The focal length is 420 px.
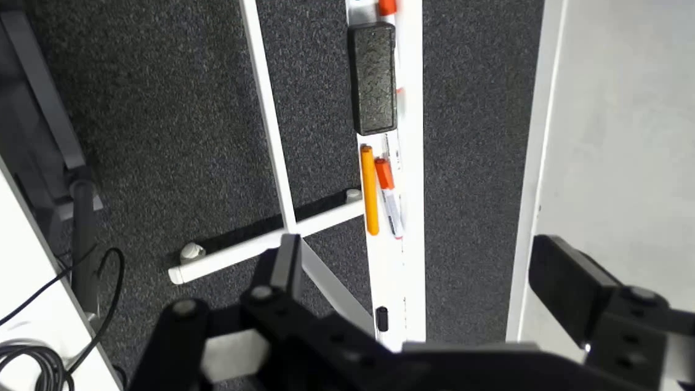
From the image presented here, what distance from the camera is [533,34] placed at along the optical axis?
174.0cm

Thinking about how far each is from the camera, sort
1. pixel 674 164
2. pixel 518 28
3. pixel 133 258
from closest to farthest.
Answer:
pixel 674 164 < pixel 133 258 < pixel 518 28

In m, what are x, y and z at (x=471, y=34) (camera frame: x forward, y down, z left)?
(1.586, -0.597, -0.458)

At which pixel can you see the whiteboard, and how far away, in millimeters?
(633, 130), 315 millimeters

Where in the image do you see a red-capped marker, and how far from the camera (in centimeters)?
(389, 199), 61.0 centimeters

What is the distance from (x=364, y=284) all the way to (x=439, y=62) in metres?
0.941

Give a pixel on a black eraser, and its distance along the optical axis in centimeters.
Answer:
(376, 77), 49.1 centimeters

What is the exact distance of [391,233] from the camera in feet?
2.118

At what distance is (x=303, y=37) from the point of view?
1272 mm

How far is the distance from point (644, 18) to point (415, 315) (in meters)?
0.569

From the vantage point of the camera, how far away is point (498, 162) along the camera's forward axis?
193.5 centimetres

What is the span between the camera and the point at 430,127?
5.436 ft

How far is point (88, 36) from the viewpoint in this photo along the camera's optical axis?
100.5 cm

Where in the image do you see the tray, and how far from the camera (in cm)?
(388, 265), 67.7 cm

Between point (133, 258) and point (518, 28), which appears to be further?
point (518, 28)

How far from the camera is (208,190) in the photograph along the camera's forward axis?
1299 millimetres

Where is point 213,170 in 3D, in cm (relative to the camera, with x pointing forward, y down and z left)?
(128.4, -7.8, 41.5)

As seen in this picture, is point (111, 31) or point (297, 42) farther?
point (297, 42)

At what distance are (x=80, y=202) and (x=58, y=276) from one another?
508 millimetres

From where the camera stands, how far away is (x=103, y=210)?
1.169 meters

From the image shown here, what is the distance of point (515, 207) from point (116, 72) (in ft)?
5.971
